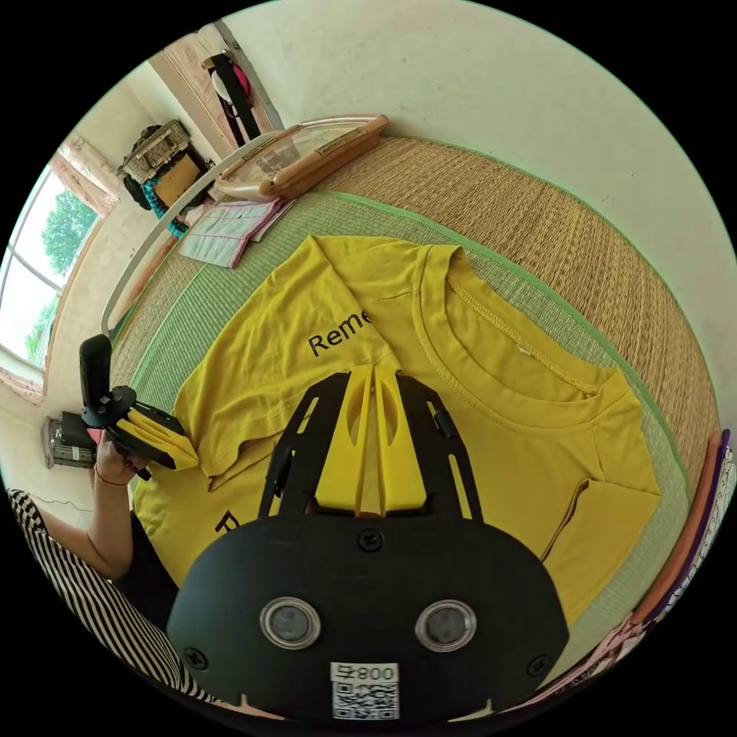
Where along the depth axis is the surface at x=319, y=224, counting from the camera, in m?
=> Estimated at 0.365 m.
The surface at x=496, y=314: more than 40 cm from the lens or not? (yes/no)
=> no
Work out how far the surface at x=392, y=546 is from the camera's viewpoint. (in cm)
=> Roughly 4.3 cm.
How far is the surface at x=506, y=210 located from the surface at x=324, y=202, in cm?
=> It's about 38.1 cm.
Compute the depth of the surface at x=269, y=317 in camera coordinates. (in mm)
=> Roughly 324 mm from the viewpoint.
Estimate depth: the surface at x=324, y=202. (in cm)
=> It's roughly 38.2 cm from the lens.
